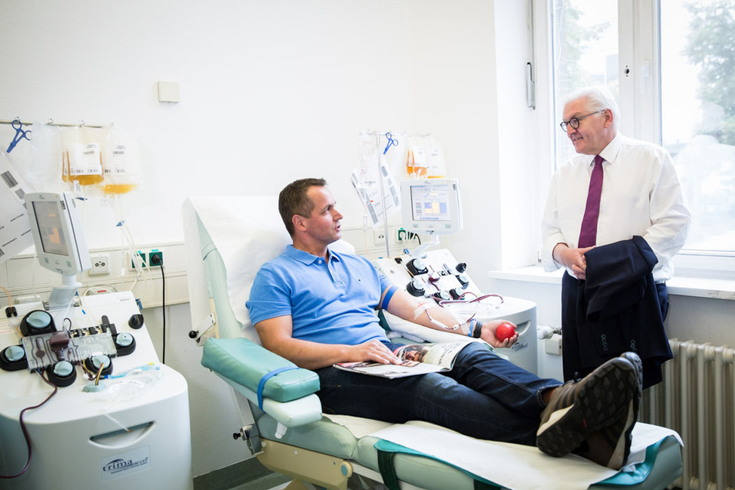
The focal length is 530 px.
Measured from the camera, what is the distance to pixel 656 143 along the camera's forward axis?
91.9 inches

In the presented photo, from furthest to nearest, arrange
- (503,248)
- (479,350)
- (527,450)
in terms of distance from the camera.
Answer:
(503,248)
(479,350)
(527,450)

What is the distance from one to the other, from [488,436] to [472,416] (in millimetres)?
64

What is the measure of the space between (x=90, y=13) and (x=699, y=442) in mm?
2791

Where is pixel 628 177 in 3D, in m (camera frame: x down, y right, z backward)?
(-0.24, 0.92, -1.87)

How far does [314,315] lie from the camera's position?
183 cm

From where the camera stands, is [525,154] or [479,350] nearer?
[479,350]

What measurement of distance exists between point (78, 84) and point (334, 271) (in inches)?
48.3

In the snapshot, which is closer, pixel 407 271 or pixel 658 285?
pixel 658 285

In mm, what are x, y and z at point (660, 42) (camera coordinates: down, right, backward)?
(-884, 1282, -2320)

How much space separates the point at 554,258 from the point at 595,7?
1380 millimetres

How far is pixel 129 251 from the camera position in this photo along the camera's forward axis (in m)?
2.11

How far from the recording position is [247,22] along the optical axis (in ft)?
8.15

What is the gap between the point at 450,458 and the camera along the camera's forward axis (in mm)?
1199

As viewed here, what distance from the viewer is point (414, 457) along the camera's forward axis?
1231mm

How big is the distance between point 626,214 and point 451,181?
2.41 feet

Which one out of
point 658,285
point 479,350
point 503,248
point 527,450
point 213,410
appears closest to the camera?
point 527,450

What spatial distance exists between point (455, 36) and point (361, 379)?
6.90 feet

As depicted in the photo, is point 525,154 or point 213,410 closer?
point 213,410

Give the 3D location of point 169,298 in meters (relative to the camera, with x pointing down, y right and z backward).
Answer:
(0.22, -0.82, -2.19)

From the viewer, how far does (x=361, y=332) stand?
186 centimetres

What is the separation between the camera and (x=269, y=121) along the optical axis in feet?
8.36

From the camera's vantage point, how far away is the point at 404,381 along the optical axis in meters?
1.52
